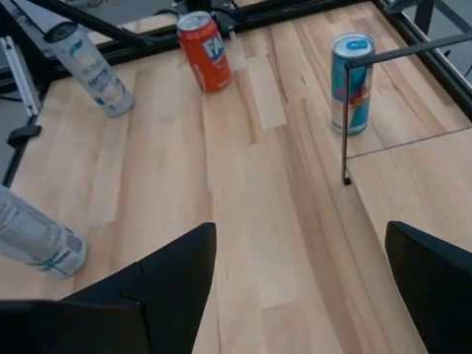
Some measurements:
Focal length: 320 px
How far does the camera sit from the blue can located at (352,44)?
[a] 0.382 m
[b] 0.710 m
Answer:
a
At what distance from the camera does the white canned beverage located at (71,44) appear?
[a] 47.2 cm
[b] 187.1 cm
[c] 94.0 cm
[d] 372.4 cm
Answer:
a
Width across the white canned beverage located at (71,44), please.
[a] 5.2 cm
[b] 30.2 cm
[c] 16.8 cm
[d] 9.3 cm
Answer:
a
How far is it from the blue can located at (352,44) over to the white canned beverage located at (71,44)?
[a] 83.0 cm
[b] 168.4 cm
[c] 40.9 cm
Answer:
c
